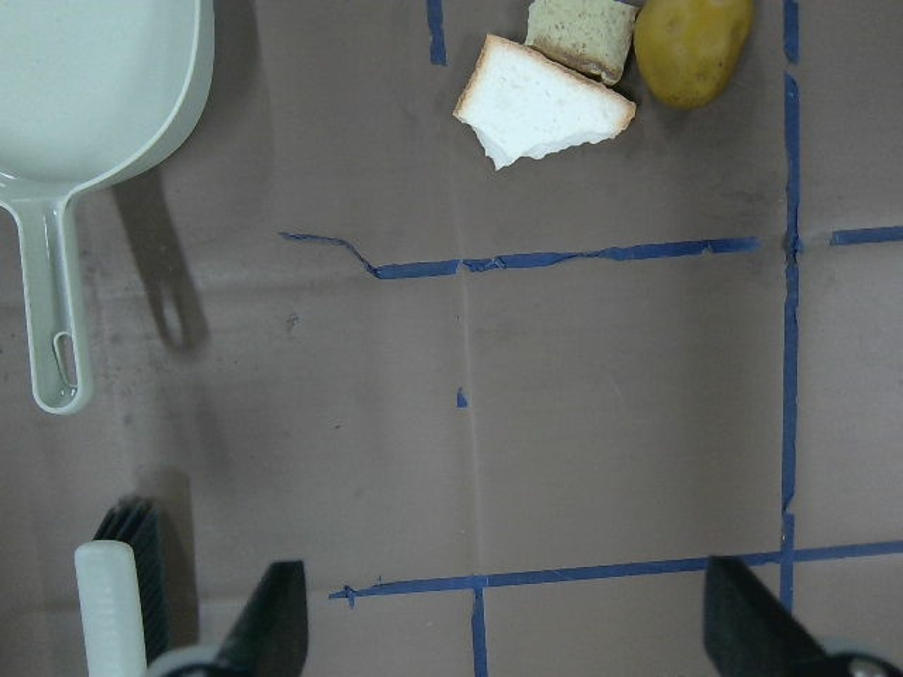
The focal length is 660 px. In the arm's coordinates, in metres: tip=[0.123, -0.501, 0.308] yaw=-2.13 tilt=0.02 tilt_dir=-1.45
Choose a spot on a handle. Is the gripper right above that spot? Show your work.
Handle: pixel (48, 246)
Going straight down, the gripper lands at: (465, 376)
Offset right in the image ≈ -0.247 m
Offset up in the image ≈ 0.095 m
Image right, in the arm's axes = (cos(yaw), sin(yaw)) = (cos(-2.13), sin(-2.13)) = (-0.531, -0.848)
Image up, in the arm's axes = (-sin(yaw), cos(yaw)) = (0.848, -0.531)
Move = offset right × image right + offset up × image up = -0.247 × (-0.531, -0.848) + 0.095 × (0.848, -0.531) = (0.212, 0.159) m
Target = tip + move = (0.123, -0.501) + (0.212, 0.159) = (0.335, -0.342) m
Length of the move = √(0.212² + 0.159²) = 0.265 m
Lined up (within 0.02 m)? 0.265 ≥ 0.02, so no
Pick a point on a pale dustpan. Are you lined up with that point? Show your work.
Pale dustpan: pixel (105, 78)
Going straight down, the gripper lands at: (465, 376)
Offset right in the image ≈ -0.237 m
Offset up in the image ≈ 0.208 m
Image right, in the arm's axes = (cos(yaw), sin(yaw)) = (cos(-2.13), sin(-2.13)) = (-0.531, -0.848)
Image up, in the arm's axes = (-sin(yaw), cos(yaw)) = (0.848, -0.531)
Move = offset right × image right + offset up × image up = -0.237 × (-0.531, -0.848) + 0.208 × (0.848, -0.531) = (0.302, 0.091) m
Target = tip + move = (0.123, -0.501) + (0.302, 0.091) = (0.425, -0.410) m
Length of the move = √(0.302² + 0.091²) = 0.315 m
Lined up (within 0.02 m)? 0.315 ≥ 0.02, so no
